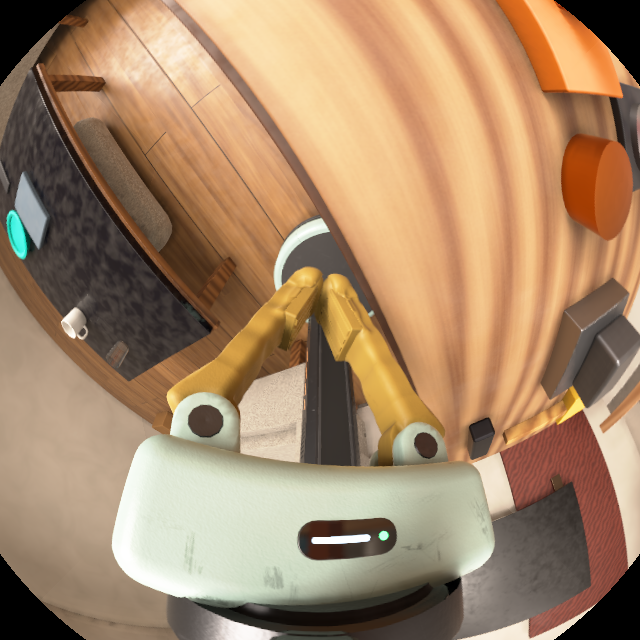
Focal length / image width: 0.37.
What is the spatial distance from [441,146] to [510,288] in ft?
0.362

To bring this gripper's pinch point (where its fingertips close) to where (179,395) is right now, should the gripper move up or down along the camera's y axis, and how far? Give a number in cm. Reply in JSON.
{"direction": "down", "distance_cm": 3.7}

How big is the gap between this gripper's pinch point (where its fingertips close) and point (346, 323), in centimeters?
3.8

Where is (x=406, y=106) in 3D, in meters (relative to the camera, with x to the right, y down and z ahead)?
(0.039, -0.097, 0.073)

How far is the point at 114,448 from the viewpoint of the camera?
1.626 m

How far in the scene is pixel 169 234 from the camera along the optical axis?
2.599 ft

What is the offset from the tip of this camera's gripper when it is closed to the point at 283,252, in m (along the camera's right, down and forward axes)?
(-0.117, -0.201, 0.606)

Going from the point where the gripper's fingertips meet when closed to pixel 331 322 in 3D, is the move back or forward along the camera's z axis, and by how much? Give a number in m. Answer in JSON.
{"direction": "back", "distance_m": 0.017}

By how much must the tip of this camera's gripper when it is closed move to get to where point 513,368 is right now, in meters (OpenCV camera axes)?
(0.206, 0.068, 0.057)

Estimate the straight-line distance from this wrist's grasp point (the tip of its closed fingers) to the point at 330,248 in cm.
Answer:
63.0

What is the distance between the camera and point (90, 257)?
477mm

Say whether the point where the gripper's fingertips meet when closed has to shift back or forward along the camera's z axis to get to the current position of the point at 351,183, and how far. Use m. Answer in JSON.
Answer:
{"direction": "back", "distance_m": 0.035}

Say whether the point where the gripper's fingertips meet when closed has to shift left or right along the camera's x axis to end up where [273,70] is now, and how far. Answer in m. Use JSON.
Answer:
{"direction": "left", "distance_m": 0.020}

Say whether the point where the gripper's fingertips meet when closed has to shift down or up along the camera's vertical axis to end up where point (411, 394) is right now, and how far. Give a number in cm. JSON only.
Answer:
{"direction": "down", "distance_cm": 4.4}

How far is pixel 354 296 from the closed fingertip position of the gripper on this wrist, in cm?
2.4

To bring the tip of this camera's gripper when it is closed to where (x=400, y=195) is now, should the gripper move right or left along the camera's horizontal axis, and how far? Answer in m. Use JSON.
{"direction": "right", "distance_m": 0.040}

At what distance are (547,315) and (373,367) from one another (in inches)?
7.63

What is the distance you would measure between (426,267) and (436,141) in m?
0.071

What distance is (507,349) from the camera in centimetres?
17.2

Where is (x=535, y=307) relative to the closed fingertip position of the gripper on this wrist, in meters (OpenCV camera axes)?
(0.180, 0.006, 0.007)
